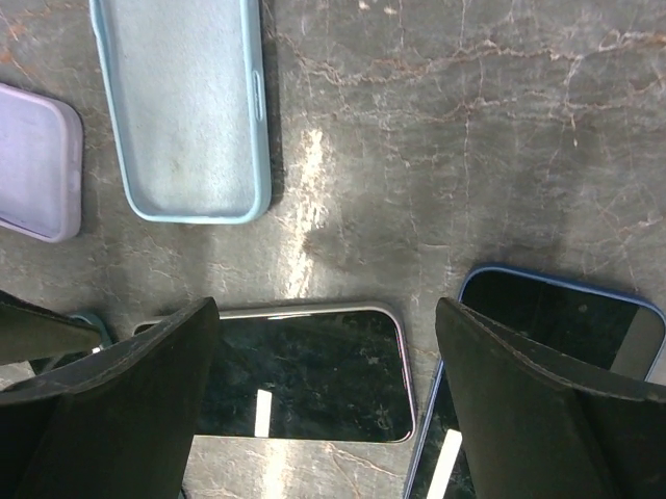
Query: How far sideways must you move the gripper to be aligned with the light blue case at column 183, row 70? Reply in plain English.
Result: 6.2 centimeters left, roughly.
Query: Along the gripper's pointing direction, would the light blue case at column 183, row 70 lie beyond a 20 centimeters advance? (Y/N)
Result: N
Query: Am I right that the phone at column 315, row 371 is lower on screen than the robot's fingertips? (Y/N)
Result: Y.
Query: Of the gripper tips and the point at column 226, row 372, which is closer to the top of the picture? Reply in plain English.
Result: The gripper tips are closer to the top edge than the point at column 226, row 372.
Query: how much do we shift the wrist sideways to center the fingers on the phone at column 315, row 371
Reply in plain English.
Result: 0.5 centimeters left, roughly.
